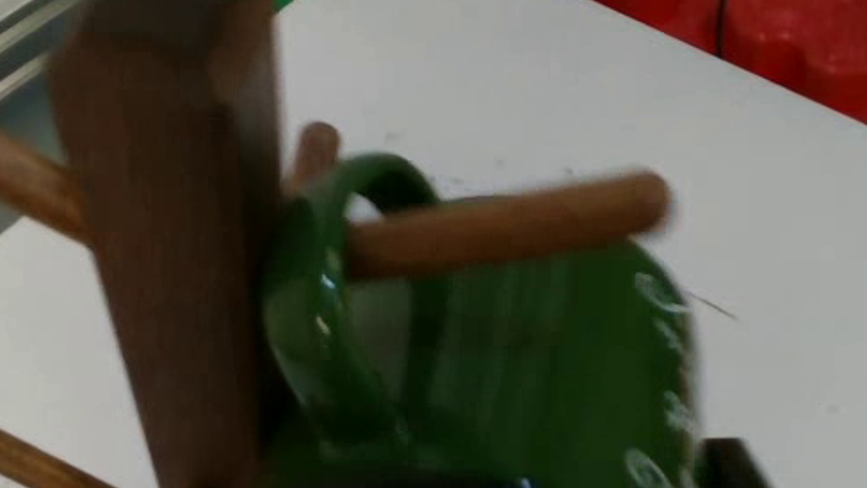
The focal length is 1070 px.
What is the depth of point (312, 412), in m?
0.157
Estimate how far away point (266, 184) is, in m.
0.155
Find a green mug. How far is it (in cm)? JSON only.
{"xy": [520, 373], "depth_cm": 16.8}
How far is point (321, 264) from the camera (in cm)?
15.5
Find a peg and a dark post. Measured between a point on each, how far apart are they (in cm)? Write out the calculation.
Peg: at (508, 223), depth: about 15.2 cm
Dark post: at (173, 227), depth: about 15.1 cm
Offset in the image plane: about 4.7 cm
Depth offset = 15.2 - 15.1 = 0.1 cm
Total distance = sqrt(offset in the image plane^2 + depth offset^2) = sqrt(4.7^2 + 0.1^2) = 4.7 cm
